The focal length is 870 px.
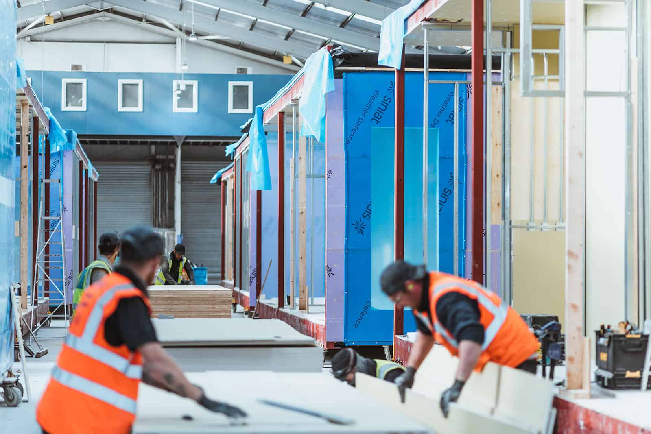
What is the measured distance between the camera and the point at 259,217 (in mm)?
18016

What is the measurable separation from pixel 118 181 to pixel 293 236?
18.7 metres

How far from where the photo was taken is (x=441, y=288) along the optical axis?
4980 millimetres

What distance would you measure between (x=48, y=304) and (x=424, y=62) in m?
11.0

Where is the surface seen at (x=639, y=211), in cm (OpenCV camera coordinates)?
(274, -5, 756)

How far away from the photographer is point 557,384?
6.58 metres

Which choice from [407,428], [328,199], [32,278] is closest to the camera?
[407,428]

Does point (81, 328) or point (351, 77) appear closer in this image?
point (81, 328)

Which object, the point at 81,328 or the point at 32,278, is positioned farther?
the point at 32,278

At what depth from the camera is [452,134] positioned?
477 inches

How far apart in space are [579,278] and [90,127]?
78.2 feet

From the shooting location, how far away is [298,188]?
14.2m

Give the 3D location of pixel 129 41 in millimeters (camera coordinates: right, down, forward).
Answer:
(-7070, -6330, 31281)

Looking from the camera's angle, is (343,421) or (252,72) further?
(252,72)

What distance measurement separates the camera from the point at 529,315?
27.7 feet

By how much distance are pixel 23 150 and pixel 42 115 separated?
7.84 ft

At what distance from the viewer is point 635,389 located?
6496 mm

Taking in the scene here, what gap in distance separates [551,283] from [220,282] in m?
22.9

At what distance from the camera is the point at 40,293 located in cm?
2234

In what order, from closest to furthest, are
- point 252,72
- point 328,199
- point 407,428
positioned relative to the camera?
point 407,428 → point 328,199 → point 252,72

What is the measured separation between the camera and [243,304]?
21.3m

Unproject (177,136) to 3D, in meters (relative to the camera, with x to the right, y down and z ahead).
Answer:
(-4.93, -2.70, 28.94)

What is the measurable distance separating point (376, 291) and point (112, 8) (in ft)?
73.8
